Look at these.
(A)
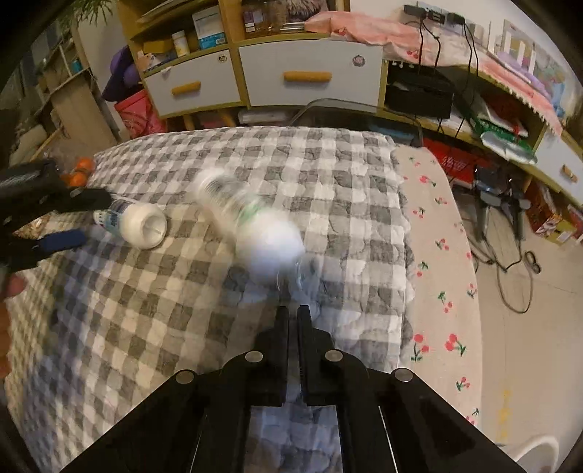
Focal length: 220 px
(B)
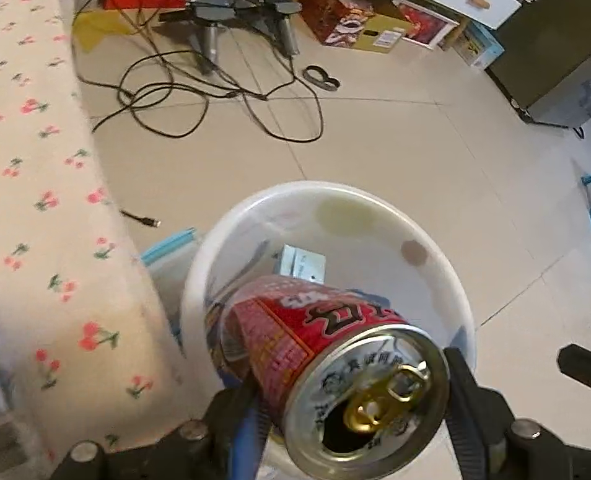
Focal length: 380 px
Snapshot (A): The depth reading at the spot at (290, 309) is 5 inches.
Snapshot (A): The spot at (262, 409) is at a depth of 4 inches.
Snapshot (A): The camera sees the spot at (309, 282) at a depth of 5 inches.
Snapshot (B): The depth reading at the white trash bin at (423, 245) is 10 inches.
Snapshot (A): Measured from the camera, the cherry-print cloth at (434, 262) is 5 inches away.
